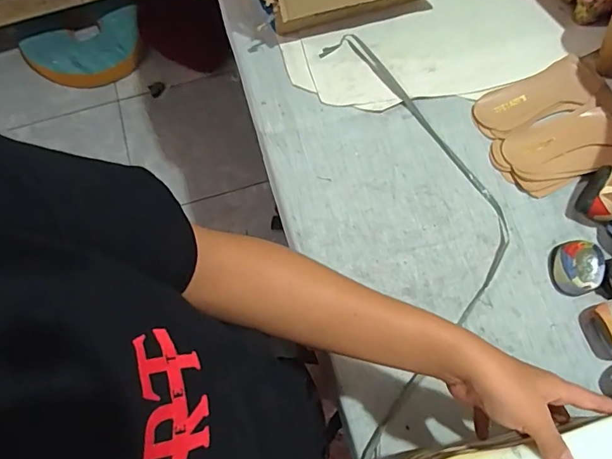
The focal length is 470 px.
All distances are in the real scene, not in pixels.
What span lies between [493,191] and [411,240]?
0.12 m

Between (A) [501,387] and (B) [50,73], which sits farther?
(B) [50,73]

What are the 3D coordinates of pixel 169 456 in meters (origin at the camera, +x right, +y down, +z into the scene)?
(-0.055, 0.093, 0.195)

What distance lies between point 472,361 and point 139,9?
1.49 m

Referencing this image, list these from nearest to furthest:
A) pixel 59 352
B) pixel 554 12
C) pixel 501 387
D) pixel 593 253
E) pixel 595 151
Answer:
pixel 59 352 → pixel 501 387 → pixel 593 253 → pixel 595 151 → pixel 554 12

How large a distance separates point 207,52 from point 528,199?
1.19m

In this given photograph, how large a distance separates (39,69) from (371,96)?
1.24 m

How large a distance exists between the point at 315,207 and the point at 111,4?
48.12 inches

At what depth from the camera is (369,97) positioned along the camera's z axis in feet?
2.05

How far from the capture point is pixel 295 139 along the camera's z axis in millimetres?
615

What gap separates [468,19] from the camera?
2.134ft

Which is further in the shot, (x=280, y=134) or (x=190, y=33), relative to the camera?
(x=190, y=33)

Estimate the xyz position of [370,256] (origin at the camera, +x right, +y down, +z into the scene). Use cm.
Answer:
(7.9, 3.3, 57.0)

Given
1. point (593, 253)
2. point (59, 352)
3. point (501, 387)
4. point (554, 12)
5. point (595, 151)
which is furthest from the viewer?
point (554, 12)

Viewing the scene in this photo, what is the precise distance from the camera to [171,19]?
57.28 inches

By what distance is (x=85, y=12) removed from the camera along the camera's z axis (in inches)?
57.57

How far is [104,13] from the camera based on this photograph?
1.48 metres

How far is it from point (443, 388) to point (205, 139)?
109.1cm

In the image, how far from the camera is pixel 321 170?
0.60 m

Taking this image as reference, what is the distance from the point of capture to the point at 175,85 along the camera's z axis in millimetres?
1495

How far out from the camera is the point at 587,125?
0.59 metres

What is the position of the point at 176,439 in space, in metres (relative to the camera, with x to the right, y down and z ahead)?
(-0.053, 0.087, 0.198)

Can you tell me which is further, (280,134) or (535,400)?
(280,134)
